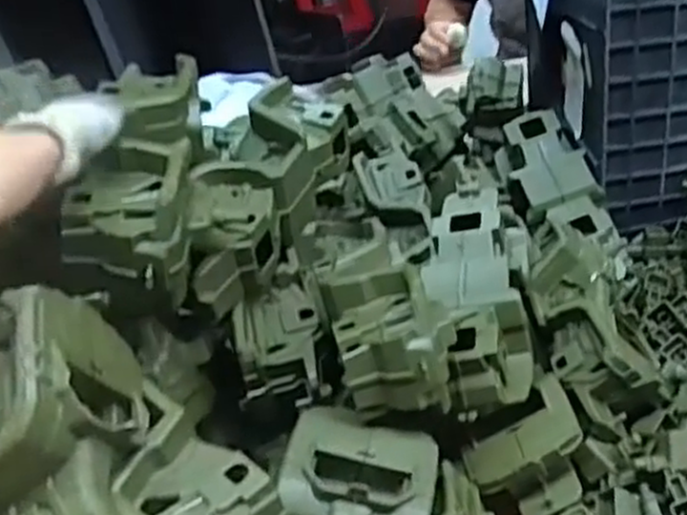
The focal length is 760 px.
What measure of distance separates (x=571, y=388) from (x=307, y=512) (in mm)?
203

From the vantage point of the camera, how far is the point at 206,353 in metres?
0.495

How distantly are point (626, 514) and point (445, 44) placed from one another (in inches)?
36.83

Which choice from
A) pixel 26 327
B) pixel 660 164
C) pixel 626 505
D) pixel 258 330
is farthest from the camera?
pixel 660 164

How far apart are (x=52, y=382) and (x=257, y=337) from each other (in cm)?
19.4

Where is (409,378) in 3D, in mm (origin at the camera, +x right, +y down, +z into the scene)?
(35, 62, 390)

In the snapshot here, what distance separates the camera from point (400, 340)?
387mm

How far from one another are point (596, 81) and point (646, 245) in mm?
163

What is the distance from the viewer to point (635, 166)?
654 millimetres

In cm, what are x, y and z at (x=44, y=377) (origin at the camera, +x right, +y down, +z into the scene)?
(-10.4, 4.4, 30.6)

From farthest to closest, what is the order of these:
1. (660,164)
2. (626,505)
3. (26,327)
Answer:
(660,164) → (626,505) → (26,327)

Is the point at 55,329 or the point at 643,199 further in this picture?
the point at 643,199

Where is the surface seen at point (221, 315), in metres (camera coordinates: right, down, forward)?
(-0.068, 0.035, 0.480)

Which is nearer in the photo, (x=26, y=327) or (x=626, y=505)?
(x=26, y=327)

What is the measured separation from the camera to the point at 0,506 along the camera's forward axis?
306 millimetres

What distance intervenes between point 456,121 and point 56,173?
1.670 feet

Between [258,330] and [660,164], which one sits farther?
[660,164]

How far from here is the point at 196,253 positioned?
461 millimetres

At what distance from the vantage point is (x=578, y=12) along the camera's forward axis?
0.616 metres

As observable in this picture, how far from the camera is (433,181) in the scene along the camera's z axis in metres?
0.723

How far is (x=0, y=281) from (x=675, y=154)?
52.7 centimetres

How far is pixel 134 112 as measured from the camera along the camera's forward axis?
1.502 feet

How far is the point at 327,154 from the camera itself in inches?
21.68
